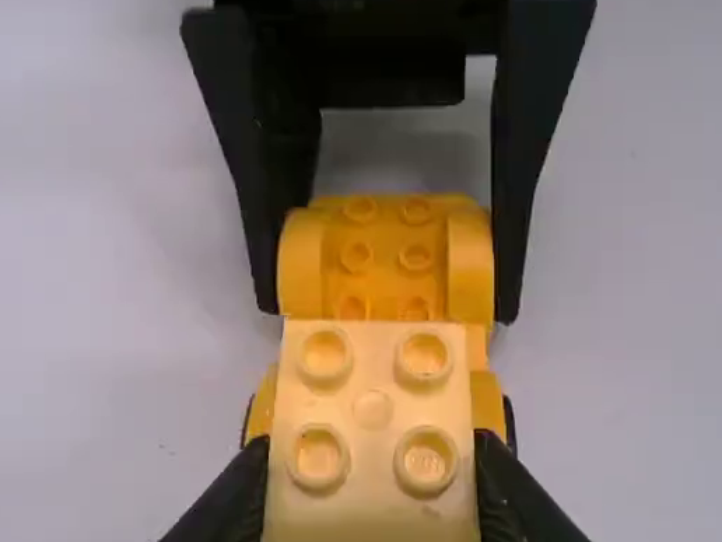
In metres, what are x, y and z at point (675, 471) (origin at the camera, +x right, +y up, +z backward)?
(0.083, -0.053, -0.142)

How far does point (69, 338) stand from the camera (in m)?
0.166

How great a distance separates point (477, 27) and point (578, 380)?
0.101 metres

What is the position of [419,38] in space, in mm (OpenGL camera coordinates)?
(16, 64, -149)

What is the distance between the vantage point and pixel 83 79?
0.225m

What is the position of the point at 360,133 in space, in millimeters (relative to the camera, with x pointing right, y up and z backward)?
(0, 51, -205)

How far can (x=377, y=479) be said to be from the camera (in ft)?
0.270

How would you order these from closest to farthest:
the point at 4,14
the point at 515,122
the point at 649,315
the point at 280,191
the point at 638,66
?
the point at 515,122 < the point at 280,191 < the point at 649,315 < the point at 638,66 < the point at 4,14

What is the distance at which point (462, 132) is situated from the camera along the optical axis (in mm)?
204

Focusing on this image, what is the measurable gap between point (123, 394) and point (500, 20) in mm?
141

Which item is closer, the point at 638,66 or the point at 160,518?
the point at 160,518

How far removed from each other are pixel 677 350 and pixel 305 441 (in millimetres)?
126

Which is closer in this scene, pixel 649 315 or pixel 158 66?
pixel 649 315

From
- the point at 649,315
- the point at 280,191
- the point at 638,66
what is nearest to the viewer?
the point at 280,191

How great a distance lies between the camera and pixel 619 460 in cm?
14.4

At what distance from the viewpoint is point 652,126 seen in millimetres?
204

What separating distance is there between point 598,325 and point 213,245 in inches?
4.90

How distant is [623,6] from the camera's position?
0.242 meters

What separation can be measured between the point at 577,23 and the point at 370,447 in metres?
0.096

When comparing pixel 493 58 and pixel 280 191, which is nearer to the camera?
pixel 280 191

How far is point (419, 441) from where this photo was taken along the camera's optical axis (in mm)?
85

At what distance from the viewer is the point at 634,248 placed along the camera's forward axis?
0.177m

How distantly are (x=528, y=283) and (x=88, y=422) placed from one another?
0.444ft
